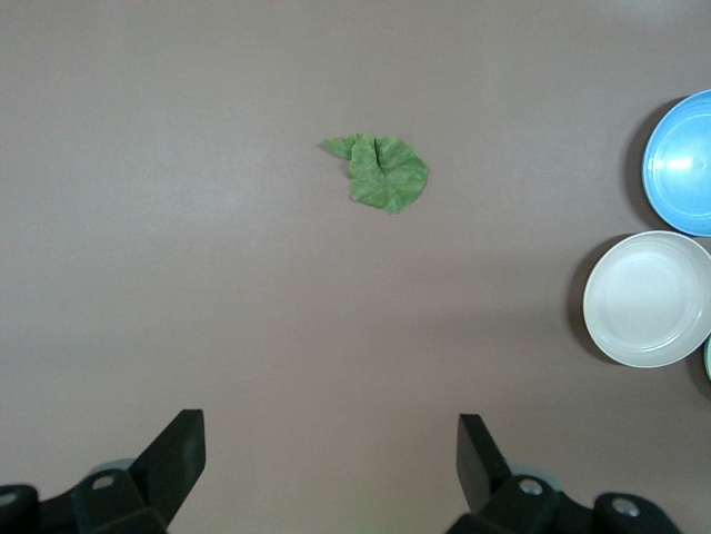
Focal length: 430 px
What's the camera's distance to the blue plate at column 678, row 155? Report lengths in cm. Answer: 59.8 centimetres
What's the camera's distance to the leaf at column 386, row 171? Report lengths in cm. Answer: 60.4 centimetres
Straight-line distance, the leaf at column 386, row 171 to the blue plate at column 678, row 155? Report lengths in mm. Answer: 410 millimetres
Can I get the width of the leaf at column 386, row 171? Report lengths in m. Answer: 0.099 metres
